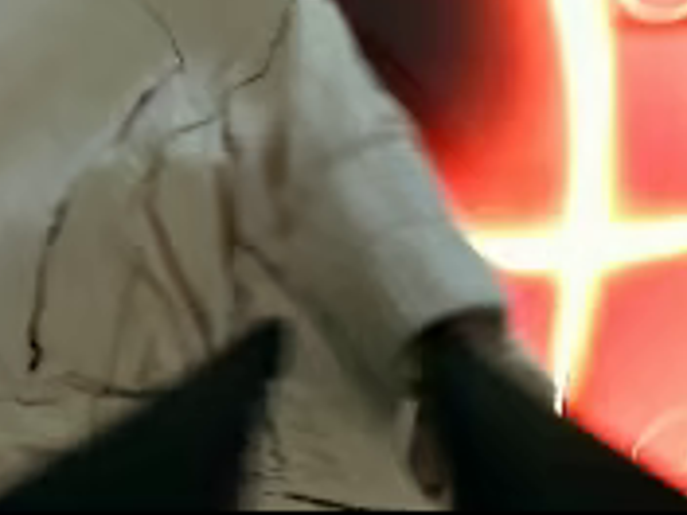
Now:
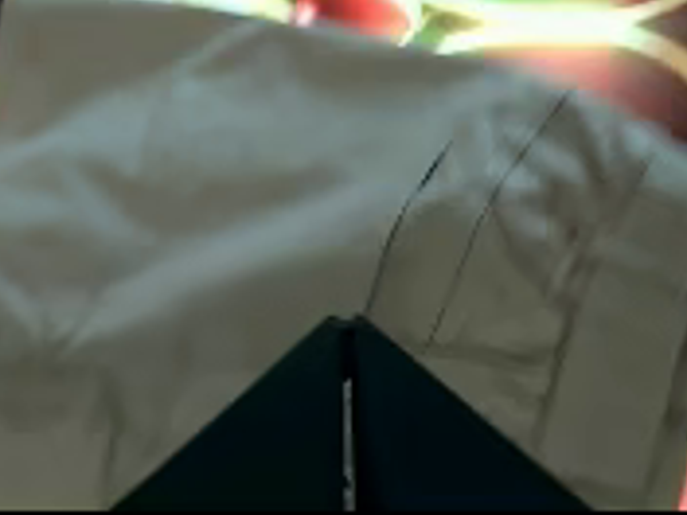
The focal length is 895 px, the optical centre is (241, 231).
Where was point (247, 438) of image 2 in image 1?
on the gripper
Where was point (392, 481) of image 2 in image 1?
on the gripper
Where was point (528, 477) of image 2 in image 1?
on the gripper
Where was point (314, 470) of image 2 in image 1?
on the gripper
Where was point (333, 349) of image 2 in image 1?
on the gripper
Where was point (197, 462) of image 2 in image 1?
on the gripper
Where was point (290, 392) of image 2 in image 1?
on the gripper
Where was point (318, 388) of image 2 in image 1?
on the gripper
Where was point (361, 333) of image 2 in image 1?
on the gripper
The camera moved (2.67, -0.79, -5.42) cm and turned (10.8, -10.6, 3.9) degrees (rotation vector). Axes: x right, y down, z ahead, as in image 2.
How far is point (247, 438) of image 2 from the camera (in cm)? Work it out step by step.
Same point in image 1: it moves with the camera, so can't triangulate
Estimated depth ≈ 11.4 cm
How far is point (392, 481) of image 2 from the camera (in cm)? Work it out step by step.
Same point in image 1: it moves with the camera, so can't triangulate
Estimated depth ≈ 11.7 cm
